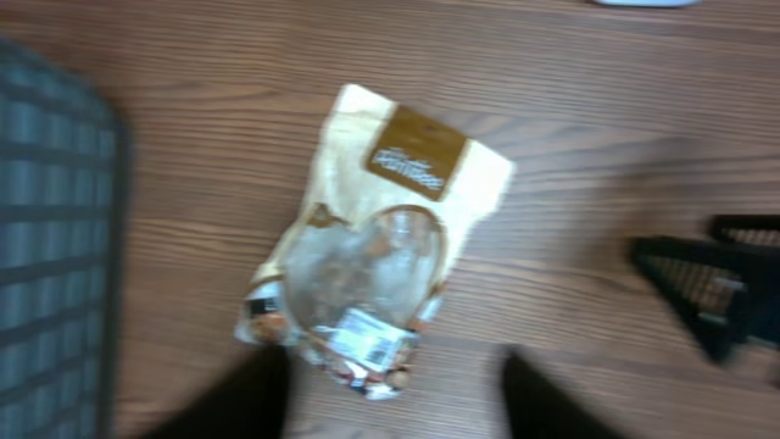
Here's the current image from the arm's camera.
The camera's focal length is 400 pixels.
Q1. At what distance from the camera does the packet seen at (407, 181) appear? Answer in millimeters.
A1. 307 millimeters

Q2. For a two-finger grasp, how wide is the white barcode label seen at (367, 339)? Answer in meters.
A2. 0.051 meters

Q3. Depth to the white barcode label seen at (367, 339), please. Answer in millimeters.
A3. 309 millimeters

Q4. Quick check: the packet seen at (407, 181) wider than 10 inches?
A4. no

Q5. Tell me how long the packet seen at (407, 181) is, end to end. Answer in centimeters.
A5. 21.8 centimeters

